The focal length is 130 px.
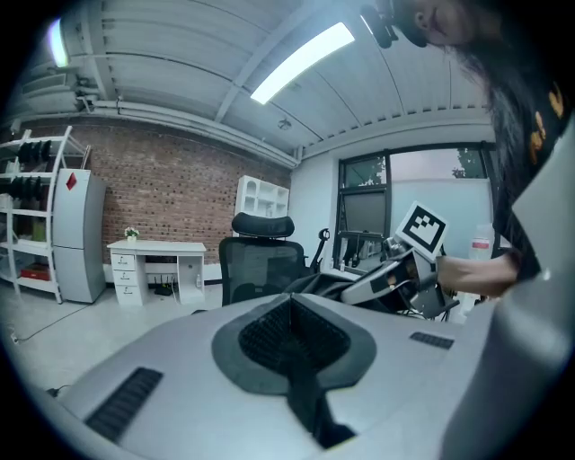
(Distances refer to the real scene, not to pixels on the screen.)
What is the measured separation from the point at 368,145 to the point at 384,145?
25.7 centimetres

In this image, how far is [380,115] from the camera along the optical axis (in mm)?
1362

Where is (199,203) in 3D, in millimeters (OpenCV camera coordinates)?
(-1369, -395, 1846)

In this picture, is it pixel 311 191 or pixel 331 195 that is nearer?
pixel 331 195

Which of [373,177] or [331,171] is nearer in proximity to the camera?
[373,177]

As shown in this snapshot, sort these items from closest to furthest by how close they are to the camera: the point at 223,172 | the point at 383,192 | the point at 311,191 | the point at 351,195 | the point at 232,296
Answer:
1. the point at 232,296
2. the point at 383,192
3. the point at 223,172
4. the point at 351,195
5. the point at 311,191

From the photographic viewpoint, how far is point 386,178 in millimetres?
1761

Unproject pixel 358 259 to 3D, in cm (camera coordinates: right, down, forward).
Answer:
(119.4, 51.6, 215.0)

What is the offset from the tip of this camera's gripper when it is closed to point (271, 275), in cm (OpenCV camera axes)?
(-10.8, 22.7, 68.5)

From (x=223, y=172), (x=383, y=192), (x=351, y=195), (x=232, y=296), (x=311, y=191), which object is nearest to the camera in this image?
(x=232, y=296)

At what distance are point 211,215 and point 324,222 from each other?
1.89 metres

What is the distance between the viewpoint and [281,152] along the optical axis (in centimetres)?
228.1

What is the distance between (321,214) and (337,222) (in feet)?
1.15

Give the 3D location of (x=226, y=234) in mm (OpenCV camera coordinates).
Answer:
(-1043, 98, 2185)

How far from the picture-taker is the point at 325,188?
91.56 inches

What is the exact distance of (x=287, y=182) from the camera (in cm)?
295.3

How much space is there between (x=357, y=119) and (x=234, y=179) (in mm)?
2199

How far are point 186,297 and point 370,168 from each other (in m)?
3.35

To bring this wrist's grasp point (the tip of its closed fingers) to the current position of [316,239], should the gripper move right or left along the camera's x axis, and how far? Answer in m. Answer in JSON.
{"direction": "right", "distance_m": 0.502}

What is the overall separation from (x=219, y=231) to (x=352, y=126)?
2761 millimetres

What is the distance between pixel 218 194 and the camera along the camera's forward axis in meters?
2.04

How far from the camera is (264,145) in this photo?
2.06 m

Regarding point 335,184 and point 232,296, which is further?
point 335,184

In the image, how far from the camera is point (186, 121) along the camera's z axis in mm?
1317

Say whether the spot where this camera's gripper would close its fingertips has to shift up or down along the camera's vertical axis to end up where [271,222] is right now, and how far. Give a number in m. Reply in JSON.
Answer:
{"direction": "up", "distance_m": 0.093}

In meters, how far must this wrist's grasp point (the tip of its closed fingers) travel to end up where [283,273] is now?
0.73

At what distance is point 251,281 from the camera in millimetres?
762
